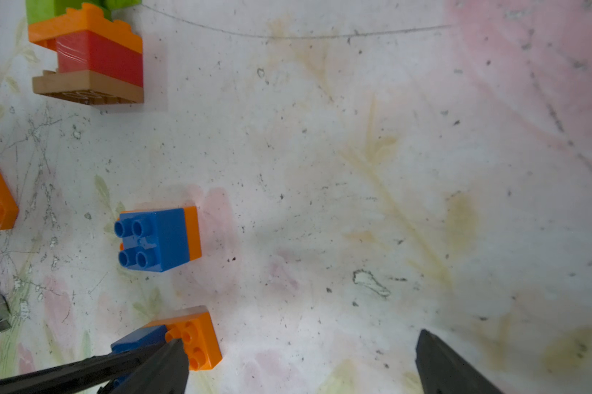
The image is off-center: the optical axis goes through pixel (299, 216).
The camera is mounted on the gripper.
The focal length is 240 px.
**What is the vector from the point where the gripper's fingertips close together to the blue square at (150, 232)? Camera axes: x right, y down, z forward. Unit: cm.**
(-8.2, -4.0, 3.7)

